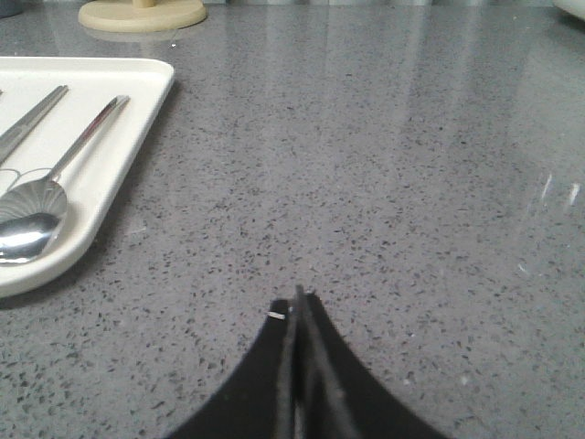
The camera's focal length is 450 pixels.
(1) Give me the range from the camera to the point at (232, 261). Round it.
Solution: about 0.20 m
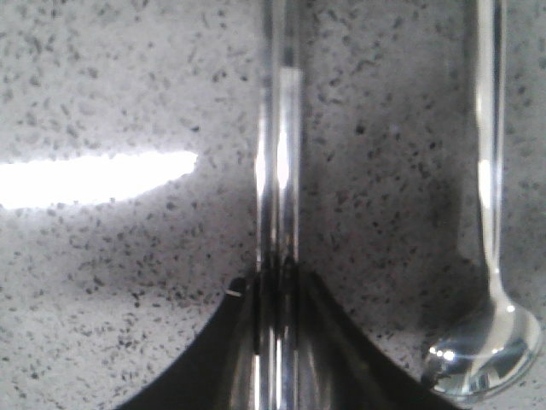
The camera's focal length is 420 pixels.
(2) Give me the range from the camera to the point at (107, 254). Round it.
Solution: about 0.12 m
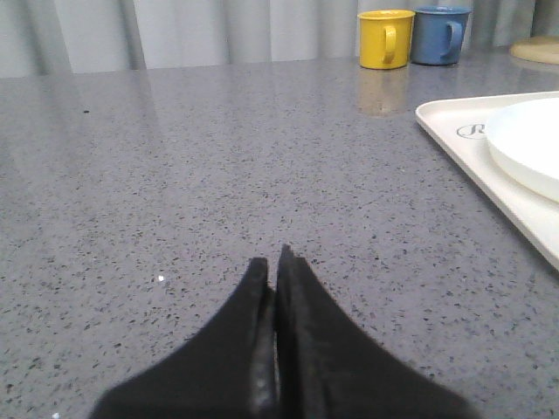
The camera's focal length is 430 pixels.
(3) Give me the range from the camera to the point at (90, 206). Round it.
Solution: about 0.30 m
